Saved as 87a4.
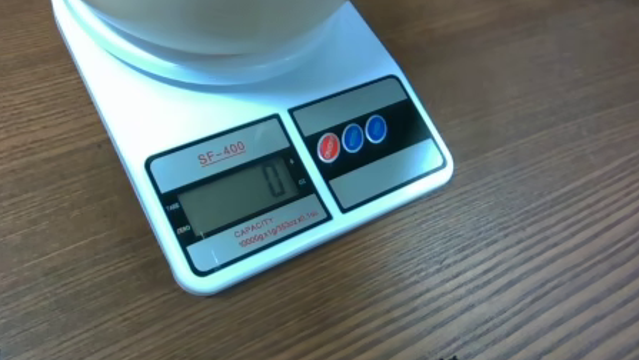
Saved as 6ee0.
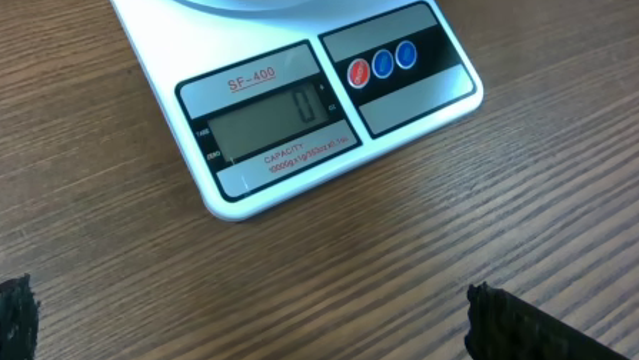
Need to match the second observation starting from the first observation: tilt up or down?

Down

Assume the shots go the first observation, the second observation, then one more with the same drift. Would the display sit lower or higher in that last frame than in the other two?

Higher

